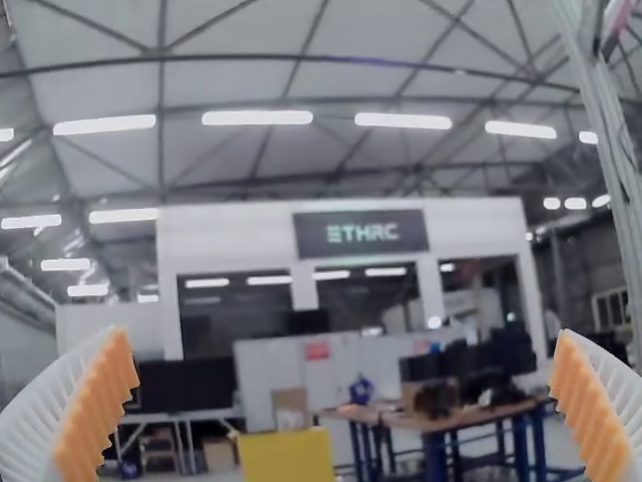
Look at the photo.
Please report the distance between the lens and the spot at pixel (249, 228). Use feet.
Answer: Approx. 17.7 ft.
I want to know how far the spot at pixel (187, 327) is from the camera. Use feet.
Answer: Approx. 17.3 ft.
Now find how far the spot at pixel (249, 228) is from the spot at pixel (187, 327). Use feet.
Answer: Approx. 3.9 ft.
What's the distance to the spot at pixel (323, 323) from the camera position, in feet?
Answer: Approx. 17.6 ft.
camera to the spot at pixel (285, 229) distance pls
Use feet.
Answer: Approx. 17.8 ft.
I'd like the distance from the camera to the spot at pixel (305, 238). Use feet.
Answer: Approx. 17.8 ft.
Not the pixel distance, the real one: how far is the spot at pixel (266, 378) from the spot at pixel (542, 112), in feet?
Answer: Approx. 12.1 ft.
